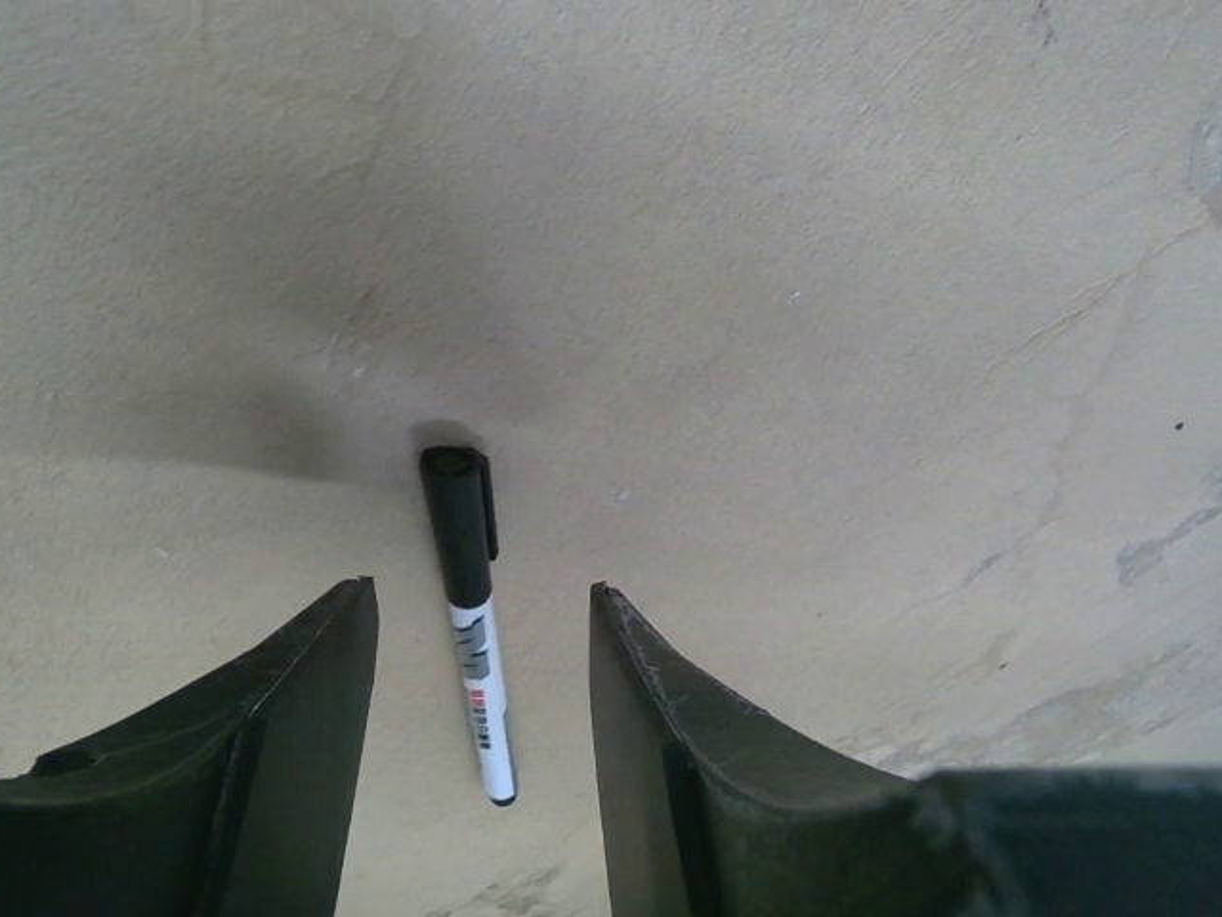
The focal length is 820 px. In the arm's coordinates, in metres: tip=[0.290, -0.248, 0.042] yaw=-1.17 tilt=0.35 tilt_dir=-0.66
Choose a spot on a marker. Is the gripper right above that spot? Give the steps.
Marker: pixel (457, 478)
Going straight down, the gripper lands at: (445, 512)
Gap right in the picture ≈ 0.004 m
Gap up in the picture ≈ 0.008 m
Picture right, in the arm's axes = (cos(yaw), sin(yaw)) = (cos(-1.17), sin(-1.17)) = (0.390, -0.921)
Picture up, in the arm's axes = (-sin(yaw), cos(yaw)) = (0.921, 0.390)
Move = gap right · picture right + gap up · picture up = 0.004 · (0.390, -0.921) + 0.008 · (0.921, 0.390) = (0.009, -0.001) m
Target = tip + move = (0.290, -0.248) + (0.009, -0.001) = (0.299, -0.249) m
Length of the move = √(0.009² + (-0.001)²) = 0.009 m
Lined up (within 0.02 m)? 0.009 < 0.02, so yes
